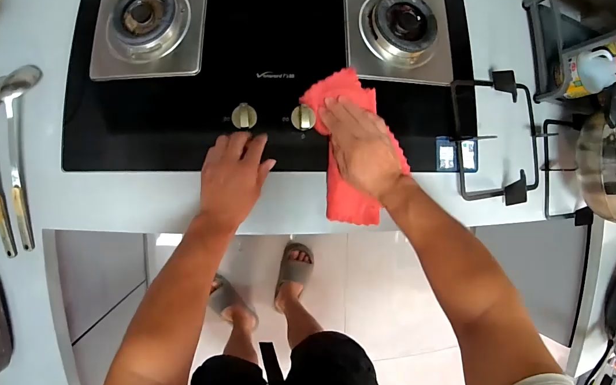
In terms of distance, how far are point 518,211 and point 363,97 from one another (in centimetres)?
40.0

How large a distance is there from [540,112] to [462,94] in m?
0.218

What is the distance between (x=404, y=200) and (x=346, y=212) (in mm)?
118

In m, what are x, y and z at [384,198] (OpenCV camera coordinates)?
(0.113, 0.009, 0.514)

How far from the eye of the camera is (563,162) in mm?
646

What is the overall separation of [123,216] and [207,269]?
0.807 ft

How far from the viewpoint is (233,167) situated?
0.479 meters

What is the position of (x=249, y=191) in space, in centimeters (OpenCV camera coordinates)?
(-8.1, -0.1, 48.5)

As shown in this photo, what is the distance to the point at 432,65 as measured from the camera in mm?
593

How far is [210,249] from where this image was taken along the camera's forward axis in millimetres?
420

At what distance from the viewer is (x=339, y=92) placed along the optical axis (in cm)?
55.7

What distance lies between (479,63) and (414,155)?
0.238 m

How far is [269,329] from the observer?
3.828 feet

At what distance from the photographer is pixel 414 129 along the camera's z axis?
586 mm

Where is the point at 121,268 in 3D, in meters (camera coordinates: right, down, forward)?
(-0.656, 0.274, 1.110)

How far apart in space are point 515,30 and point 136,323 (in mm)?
843

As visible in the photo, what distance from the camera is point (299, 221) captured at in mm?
1241

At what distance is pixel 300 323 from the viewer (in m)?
1.107
